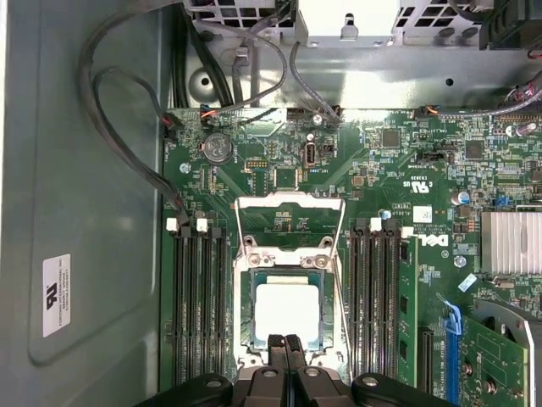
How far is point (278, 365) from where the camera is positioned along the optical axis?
0.12 m

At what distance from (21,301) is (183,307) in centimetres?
13.1

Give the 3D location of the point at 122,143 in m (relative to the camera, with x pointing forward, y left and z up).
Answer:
(0.159, 0.071, 0.030)

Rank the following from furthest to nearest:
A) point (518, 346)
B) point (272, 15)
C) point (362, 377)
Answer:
point (272, 15) → point (518, 346) → point (362, 377)

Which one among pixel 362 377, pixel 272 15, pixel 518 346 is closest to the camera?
pixel 362 377

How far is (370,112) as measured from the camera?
0.779 feet

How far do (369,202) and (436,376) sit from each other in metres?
0.13

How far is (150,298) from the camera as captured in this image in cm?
22.7

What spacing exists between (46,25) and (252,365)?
0.22 m

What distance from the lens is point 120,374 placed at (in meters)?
0.19

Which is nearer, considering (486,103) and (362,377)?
(362,377)

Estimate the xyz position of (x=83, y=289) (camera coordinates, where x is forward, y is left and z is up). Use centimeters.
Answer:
(15.1, 8.6, -3.7)

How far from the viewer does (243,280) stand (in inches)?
9.29

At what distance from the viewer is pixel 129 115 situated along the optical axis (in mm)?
195

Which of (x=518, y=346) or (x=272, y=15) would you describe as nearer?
(x=518, y=346)

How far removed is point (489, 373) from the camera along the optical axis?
0.19 meters

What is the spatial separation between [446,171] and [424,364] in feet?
0.44

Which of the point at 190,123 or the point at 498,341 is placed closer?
the point at 498,341

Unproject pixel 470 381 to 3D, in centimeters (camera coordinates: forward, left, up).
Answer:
(20.7, -12.4, -10.8)

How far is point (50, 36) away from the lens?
5.02 inches

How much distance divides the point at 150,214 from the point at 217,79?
0.11 m

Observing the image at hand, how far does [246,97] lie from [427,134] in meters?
0.14

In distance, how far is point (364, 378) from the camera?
0.10m
